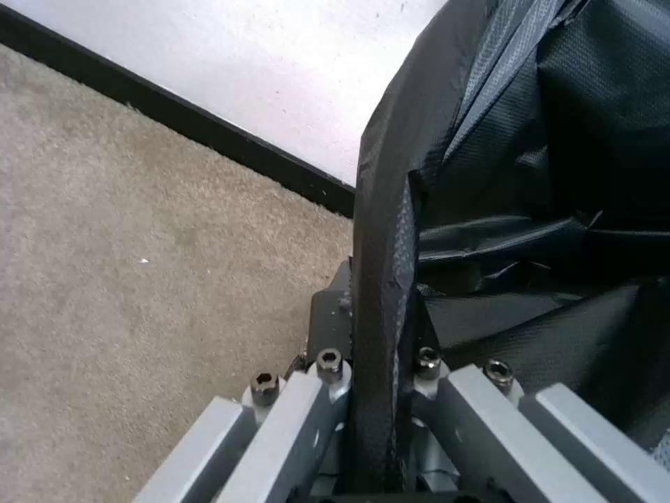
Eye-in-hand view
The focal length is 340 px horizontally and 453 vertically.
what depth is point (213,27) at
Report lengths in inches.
Approximately 18.3 in.
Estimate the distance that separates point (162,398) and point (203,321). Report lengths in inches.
Approximately 3.5 in.
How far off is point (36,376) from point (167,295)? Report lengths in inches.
Approximately 5.8 in.
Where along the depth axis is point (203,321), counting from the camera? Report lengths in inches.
Approximately 18.3 in.
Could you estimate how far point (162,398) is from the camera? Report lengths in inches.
Approximately 16.0 in.
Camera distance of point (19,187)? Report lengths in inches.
Approximately 17.7 in.
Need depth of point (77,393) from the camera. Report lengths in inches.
Approximately 15.0 in.
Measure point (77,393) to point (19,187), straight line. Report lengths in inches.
Approximately 9.4 in.
